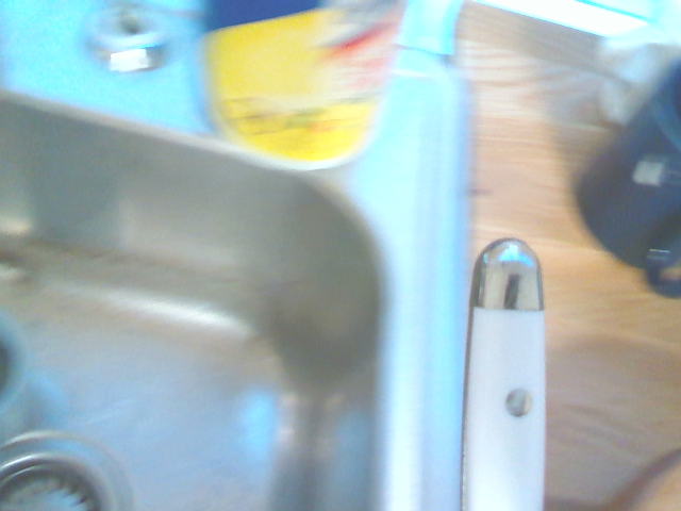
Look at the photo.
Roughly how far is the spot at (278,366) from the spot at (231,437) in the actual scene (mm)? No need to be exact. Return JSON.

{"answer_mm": 64}

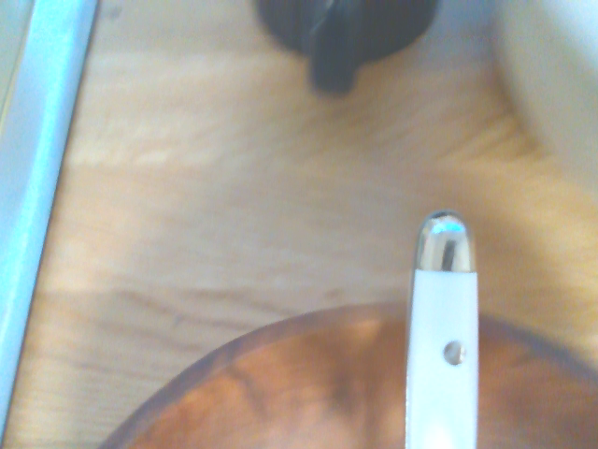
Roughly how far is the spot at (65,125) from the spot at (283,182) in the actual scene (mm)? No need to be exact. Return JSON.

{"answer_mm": 95}

